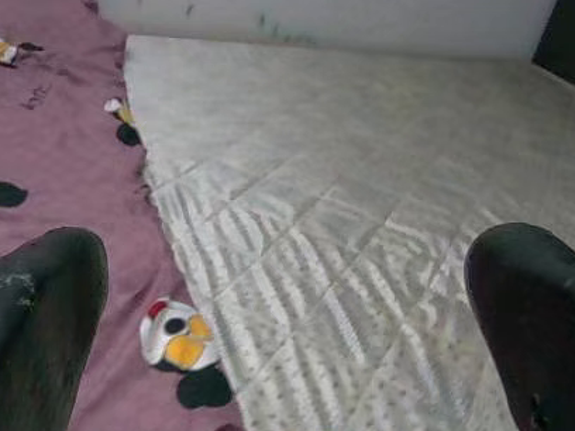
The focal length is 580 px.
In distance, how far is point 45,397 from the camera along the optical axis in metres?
0.073

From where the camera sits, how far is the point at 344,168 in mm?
925

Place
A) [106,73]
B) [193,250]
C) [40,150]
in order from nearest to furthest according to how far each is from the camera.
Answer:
1. [193,250]
2. [40,150]
3. [106,73]

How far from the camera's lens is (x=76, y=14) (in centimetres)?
108.8

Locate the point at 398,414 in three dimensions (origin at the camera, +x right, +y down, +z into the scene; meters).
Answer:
(0.100, 0.182, 0.525)

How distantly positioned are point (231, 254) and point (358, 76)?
784 millimetres

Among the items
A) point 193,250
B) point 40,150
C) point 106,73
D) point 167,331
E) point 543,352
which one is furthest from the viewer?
point 106,73

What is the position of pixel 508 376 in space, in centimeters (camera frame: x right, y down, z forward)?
(3.5, 2.5, 9.2)

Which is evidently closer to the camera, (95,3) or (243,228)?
(243,228)

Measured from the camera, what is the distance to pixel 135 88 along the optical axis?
1.035 metres

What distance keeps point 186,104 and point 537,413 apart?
3.233ft

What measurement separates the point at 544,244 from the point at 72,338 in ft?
0.240

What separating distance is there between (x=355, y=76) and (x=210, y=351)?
3.108 feet

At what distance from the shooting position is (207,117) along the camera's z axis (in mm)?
988

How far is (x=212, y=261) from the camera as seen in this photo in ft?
2.171

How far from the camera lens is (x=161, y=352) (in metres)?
0.505

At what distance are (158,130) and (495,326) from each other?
0.866m

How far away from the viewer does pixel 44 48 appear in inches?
39.92

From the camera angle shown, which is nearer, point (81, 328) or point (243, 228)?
point (81, 328)

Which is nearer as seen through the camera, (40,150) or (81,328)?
(81,328)

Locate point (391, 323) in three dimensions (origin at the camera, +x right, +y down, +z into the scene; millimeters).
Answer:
(112, 118, 631)

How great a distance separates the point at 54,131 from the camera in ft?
2.593

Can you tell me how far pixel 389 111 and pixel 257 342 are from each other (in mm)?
743
